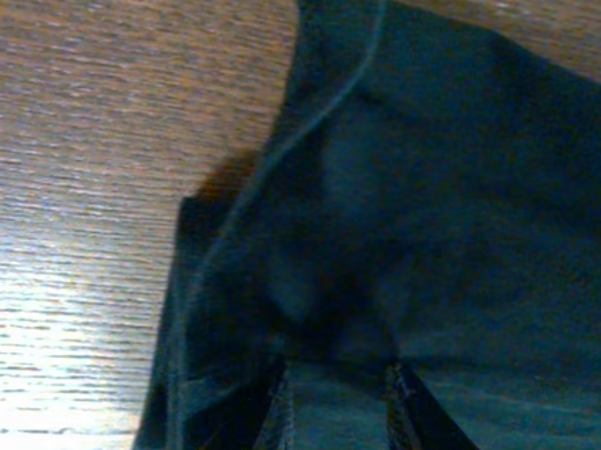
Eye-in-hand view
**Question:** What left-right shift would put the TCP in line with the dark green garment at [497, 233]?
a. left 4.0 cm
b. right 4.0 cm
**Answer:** b

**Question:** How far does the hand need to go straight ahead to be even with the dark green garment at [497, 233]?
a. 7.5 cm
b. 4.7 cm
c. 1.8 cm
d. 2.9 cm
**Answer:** d

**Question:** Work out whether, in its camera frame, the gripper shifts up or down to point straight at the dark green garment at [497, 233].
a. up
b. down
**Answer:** a

